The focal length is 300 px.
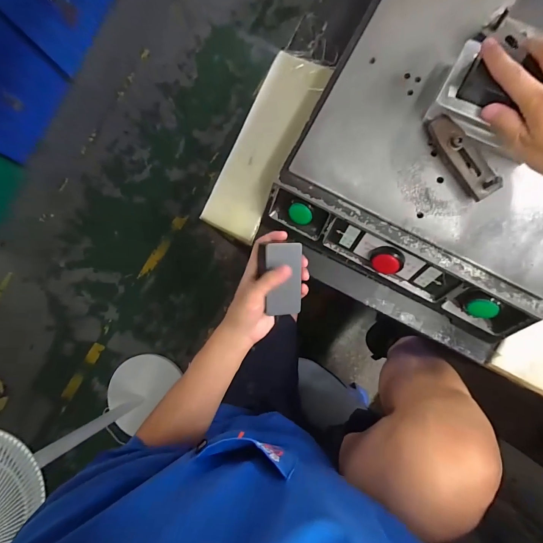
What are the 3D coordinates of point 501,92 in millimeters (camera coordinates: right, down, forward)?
(237, -184, 331)

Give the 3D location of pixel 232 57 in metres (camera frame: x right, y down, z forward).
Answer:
(-0.149, -0.790, 1.168)

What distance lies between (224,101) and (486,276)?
3.675ft

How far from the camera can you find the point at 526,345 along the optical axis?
43.3cm

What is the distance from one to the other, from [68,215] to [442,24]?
3.696 ft

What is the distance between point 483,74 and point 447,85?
3.3 centimetres

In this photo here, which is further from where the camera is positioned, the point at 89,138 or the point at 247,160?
the point at 89,138

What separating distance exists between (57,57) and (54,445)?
1.221 metres

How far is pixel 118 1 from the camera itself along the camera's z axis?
3.695 feet

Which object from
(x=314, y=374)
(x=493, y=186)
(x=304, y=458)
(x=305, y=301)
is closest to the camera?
(x=304, y=458)

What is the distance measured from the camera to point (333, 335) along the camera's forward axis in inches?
45.02

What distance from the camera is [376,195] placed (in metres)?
0.395

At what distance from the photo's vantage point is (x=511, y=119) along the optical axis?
32.9 cm

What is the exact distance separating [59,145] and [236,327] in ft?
3.755

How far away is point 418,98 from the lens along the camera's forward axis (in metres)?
0.405

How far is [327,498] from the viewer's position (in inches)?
9.85

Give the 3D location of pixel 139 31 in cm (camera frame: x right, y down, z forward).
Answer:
(-49.6, -89.0, 117.2)

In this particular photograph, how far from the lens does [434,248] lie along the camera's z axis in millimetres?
393

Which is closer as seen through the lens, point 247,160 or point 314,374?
point 247,160

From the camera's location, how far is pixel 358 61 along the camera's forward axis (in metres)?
0.413

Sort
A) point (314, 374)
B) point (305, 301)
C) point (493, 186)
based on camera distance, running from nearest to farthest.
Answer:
point (493, 186) < point (314, 374) < point (305, 301)

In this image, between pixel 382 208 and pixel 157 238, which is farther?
pixel 157 238

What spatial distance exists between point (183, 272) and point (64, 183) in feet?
1.781
